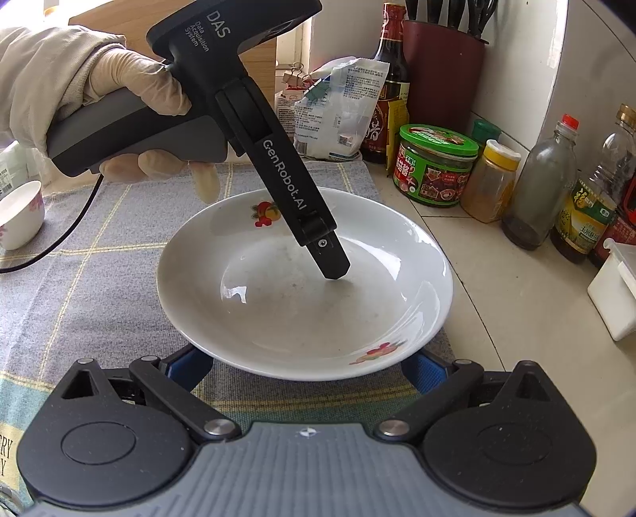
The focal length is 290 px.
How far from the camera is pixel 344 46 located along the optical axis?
0.373m

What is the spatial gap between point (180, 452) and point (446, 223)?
34.4cm

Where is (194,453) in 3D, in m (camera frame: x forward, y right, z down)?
(0.047, -0.022, 0.035)

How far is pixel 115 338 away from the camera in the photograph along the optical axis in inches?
7.53

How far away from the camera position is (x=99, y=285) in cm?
22.5

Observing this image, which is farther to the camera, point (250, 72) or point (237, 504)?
point (250, 72)

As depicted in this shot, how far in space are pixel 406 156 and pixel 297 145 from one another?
0.535 feet

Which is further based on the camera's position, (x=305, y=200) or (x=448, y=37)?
(x=448, y=37)

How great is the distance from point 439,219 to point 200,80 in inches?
11.67

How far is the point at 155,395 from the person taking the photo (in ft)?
0.210

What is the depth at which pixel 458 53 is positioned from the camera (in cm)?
28.7

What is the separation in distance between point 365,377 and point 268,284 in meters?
0.088

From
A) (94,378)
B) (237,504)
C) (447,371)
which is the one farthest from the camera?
(447,371)

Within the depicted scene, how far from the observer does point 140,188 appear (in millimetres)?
341

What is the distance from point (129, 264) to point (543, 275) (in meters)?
0.448

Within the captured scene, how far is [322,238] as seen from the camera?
157 mm

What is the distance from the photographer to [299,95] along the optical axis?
393 mm

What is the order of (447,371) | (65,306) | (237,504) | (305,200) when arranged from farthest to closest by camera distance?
(65,306) > (305,200) > (447,371) > (237,504)

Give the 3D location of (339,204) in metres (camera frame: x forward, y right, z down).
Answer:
(0.211, 0.023, -0.049)

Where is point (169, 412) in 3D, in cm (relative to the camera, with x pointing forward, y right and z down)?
(6.0, -3.3, 3.4)

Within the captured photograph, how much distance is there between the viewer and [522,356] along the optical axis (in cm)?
19.7

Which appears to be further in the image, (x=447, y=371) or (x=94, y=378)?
(x=447, y=371)

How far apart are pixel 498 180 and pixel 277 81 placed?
0.344m
